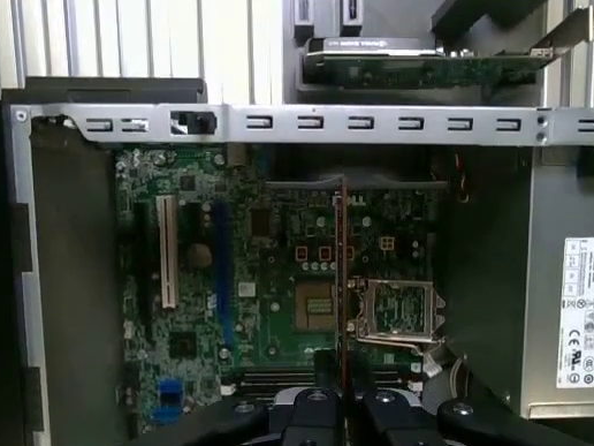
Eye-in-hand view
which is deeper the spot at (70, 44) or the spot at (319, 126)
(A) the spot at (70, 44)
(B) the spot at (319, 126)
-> (A) the spot at (70, 44)
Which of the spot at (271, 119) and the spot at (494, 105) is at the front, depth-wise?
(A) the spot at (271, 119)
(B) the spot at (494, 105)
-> (A) the spot at (271, 119)
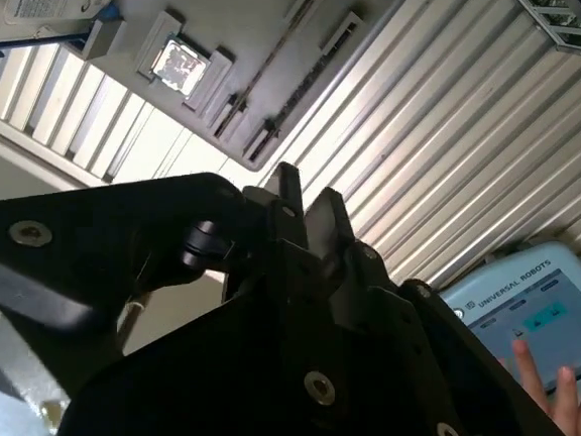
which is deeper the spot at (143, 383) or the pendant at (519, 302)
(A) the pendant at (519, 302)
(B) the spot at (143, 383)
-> (A) the pendant at (519, 302)
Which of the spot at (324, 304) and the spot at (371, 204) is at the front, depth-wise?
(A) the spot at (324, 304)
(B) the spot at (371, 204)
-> (A) the spot at (324, 304)
